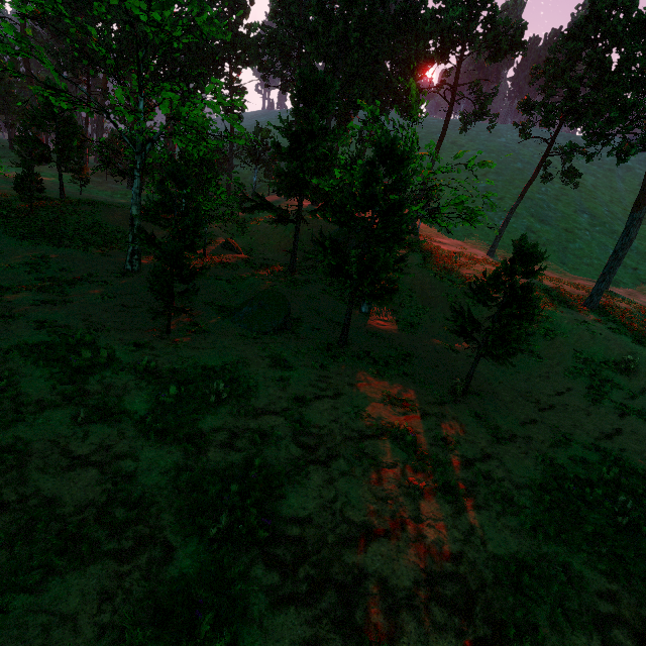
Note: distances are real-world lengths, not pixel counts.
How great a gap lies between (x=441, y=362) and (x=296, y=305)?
8.46m

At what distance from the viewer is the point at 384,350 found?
15430mm

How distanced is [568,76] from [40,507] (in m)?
40.9

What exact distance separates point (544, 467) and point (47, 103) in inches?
1509

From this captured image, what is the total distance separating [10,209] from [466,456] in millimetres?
31190

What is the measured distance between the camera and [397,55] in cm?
3412

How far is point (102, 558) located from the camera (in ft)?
16.8

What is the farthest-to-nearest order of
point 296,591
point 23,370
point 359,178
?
point 359,178
point 23,370
point 296,591

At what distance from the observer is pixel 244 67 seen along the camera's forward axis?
1746 inches

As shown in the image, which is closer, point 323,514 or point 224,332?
point 323,514

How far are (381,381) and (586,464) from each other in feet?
22.3

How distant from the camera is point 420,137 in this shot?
254 feet

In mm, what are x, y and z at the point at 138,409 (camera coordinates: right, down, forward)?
(-4767, 2234, 8359)

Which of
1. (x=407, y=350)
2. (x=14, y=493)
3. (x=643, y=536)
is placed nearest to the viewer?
(x=14, y=493)

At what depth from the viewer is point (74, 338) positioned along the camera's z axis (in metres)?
10.6

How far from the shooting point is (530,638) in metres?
5.22

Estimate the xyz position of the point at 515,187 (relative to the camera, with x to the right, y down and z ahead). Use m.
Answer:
(33.73, -23.81, 56.66)

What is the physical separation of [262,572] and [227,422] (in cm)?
389

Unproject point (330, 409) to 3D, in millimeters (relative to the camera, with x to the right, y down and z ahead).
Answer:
(237, 2699, 10102)

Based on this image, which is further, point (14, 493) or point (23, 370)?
point (23, 370)

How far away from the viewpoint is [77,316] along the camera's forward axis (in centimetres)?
1245

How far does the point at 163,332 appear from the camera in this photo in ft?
41.2
